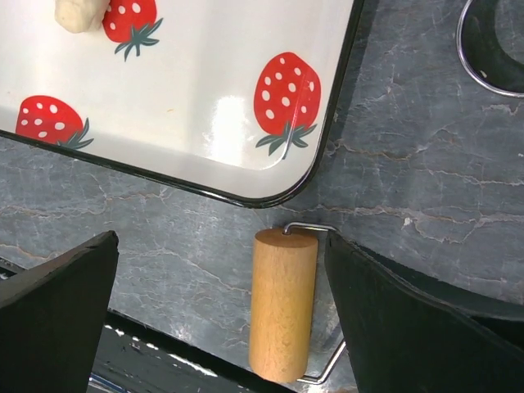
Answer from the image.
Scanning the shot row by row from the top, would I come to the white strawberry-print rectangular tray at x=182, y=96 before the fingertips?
Yes
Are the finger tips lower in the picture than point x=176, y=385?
No
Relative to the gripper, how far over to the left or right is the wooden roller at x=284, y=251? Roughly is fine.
Right: 0.04 metres
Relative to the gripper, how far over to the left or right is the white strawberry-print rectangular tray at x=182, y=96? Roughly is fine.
Left: 0.03 metres
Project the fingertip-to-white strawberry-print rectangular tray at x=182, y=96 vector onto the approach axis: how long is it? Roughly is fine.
0.13 metres
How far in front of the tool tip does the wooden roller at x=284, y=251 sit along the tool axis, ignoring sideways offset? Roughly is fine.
0.03 metres
